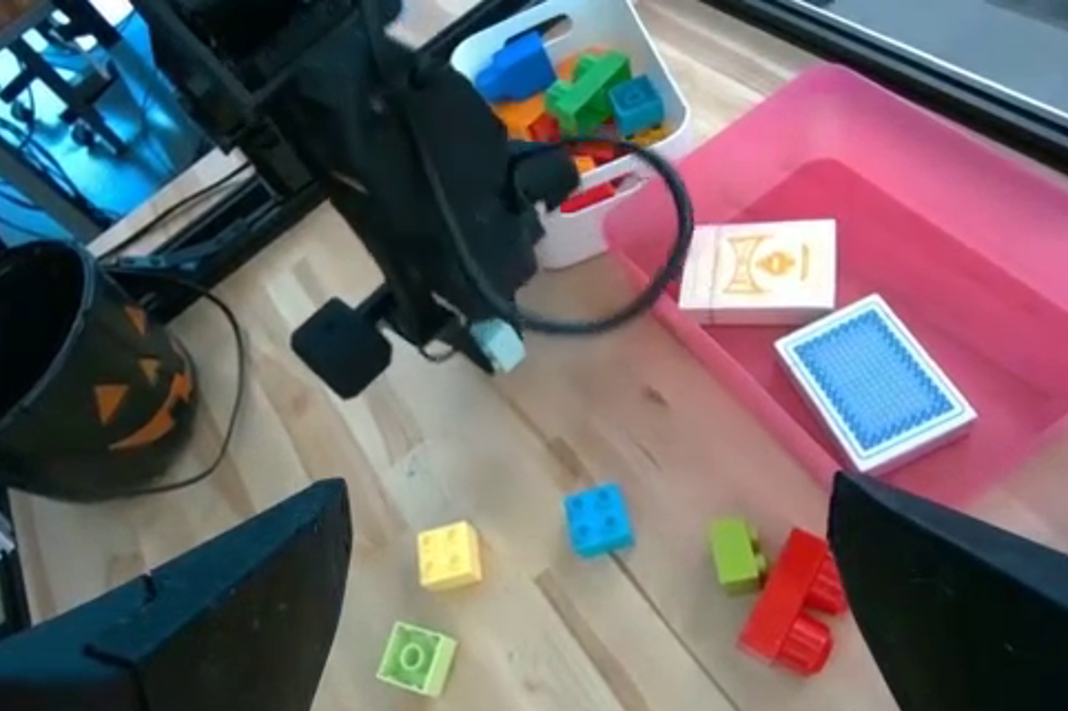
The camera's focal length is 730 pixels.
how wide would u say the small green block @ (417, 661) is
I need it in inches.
1.4 in

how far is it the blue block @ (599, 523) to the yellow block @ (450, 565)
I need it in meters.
0.091 m

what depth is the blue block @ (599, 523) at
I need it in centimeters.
40.4 cm

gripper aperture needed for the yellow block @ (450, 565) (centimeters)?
3.7 cm

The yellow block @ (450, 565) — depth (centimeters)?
42.1 cm

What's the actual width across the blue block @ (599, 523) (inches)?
1.3 in

